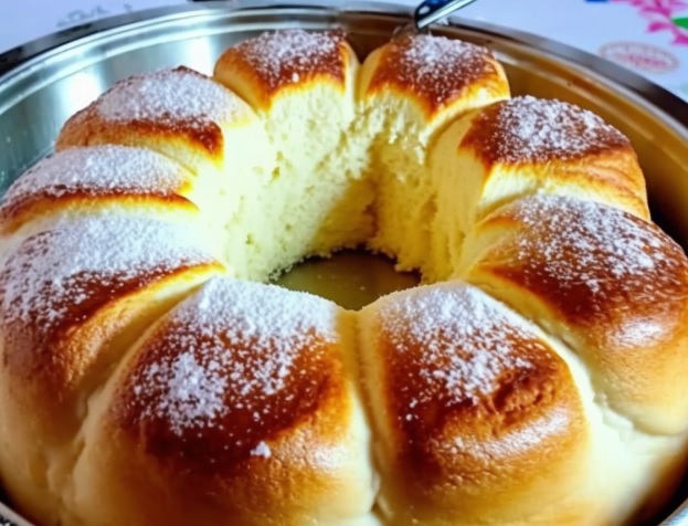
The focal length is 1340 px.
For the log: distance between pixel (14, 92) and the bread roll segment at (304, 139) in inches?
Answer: About 5.7 inches
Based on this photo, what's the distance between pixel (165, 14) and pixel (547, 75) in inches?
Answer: About 7.8 inches
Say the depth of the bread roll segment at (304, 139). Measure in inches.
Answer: About 24.3 inches
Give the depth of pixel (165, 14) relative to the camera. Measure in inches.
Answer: About 27.3 inches
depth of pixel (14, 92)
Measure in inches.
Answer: About 25.3 inches
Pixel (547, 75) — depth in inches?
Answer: About 26.3 inches
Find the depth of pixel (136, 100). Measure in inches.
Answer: About 23.2 inches
